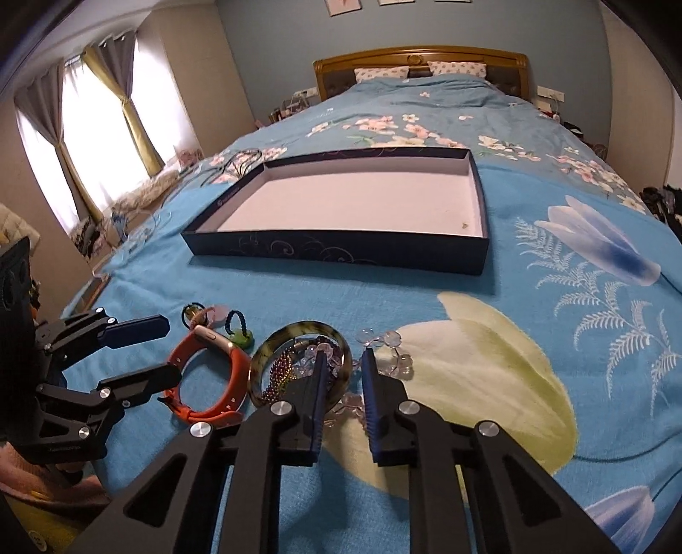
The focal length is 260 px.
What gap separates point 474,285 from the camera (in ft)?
0.525

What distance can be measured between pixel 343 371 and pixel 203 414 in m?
0.084

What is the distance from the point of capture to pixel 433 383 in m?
0.124

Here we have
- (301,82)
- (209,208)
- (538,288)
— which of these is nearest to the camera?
(538,288)

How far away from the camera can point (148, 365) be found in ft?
0.562

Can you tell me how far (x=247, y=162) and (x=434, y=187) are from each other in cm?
87.4

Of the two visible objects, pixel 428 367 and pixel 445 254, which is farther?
pixel 445 254

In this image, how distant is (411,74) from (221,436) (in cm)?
226.6

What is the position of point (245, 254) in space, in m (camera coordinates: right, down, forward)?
(-0.092, -0.039, 0.235)

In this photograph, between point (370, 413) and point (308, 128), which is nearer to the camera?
point (370, 413)

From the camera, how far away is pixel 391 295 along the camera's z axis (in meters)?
0.171

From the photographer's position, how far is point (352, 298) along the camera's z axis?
0.176 m

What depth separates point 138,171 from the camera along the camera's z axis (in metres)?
1.721

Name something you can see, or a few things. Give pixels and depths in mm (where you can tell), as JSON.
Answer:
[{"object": "watch", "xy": [209, 375], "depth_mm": 155}, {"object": "blue bedspread", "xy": [533, 298], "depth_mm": 141}, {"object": "dark hair tie", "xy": [237, 326]}, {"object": "bangle", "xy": [299, 367]}, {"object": "box", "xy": [341, 252], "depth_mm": 193}]

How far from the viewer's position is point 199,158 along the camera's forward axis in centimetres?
203.6

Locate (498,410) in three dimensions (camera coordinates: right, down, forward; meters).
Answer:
(0.077, 0.057, 0.103)

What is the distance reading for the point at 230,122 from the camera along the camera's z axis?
211.4 centimetres

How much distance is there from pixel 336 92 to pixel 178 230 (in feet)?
7.351
